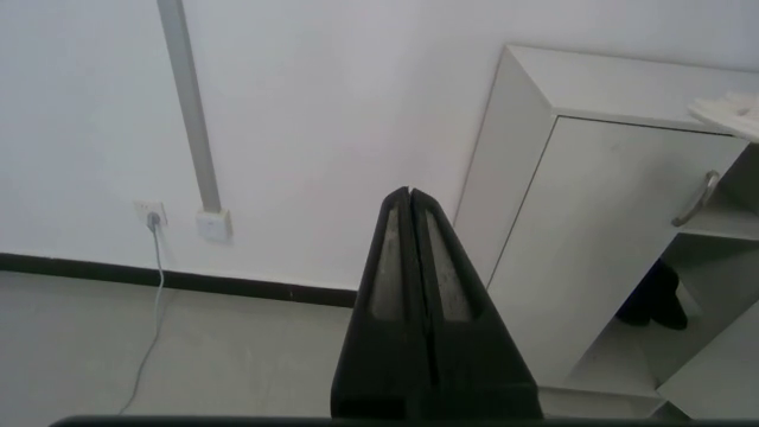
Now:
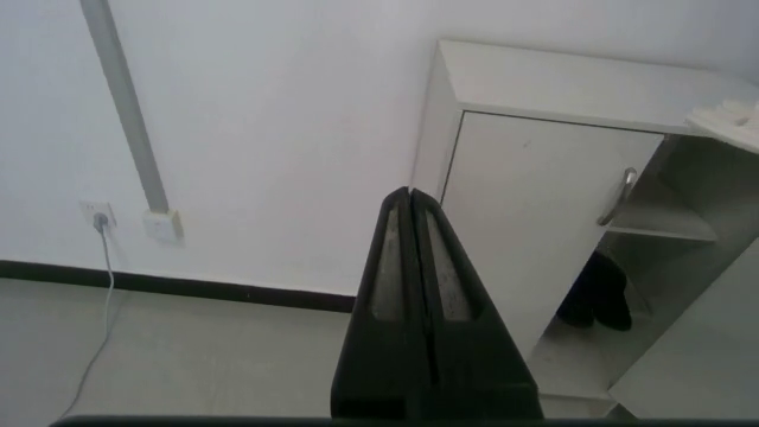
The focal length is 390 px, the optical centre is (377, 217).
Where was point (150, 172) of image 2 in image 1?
[208, 173]
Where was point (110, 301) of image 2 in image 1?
[160, 299]
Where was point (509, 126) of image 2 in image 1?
[600, 131]
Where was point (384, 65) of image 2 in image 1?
[448, 69]
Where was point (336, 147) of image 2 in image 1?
[393, 149]
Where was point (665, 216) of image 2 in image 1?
[726, 217]
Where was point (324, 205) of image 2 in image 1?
[376, 206]
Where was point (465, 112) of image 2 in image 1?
[559, 117]
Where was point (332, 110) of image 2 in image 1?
[393, 113]
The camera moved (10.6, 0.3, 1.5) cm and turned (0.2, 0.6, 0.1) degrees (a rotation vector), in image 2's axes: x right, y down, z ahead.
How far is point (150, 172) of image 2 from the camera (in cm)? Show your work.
Match in image 1: (208, 173)
Lens distortion: small
With the camera's turn undone = (208, 173) rotated by (-0.2, -0.6, -0.1) degrees = (203, 174)
Shift in x = 203 − 150 = 53 px
Pixels from centre = 203 − 377 = -174 px
Depth = (focal length × move right − pixels from centre × move ahead) / shift = (390 × 10.6 − (-174) × 1.5) / 53 = (4134 − (-261)) / 53 = 4395 / 53 = 82.9 cm
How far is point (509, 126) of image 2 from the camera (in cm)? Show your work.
Match in image 1: (600, 131)
Lens distortion: small
With the camera's turn undone = (600, 131) rotated by (-0.2, -0.6, -0.1) degrees = (594, 133)
Shift in x = 594 − 509 = 85 px
Pixels from centre = 594 − 377 = 217 px
Depth = (focal length × move right − pixels from centre × move ahead) / shift = (390 × 10.6 − 217 × 1.5) / 85 = (4134 − 325.5) / 85 = 3808.5 / 85 = 44.8 cm
